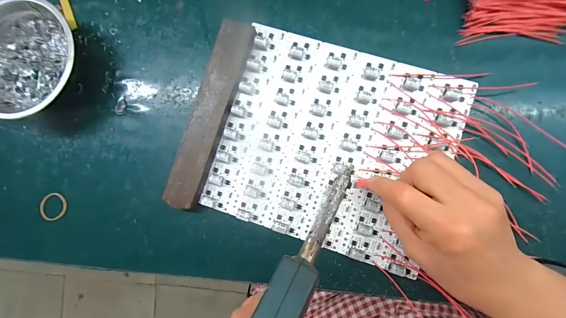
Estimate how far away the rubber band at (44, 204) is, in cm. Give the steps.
Edge pixels: (38, 206), (67, 206)
True size ≈ 3.3 cm
Size in pixels = 67 - 38 = 29 px
Focal length ≈ 260 px
Depth = focal length * true size / size in pixels = 260 * 3.3 / 29 = 29.6 cm
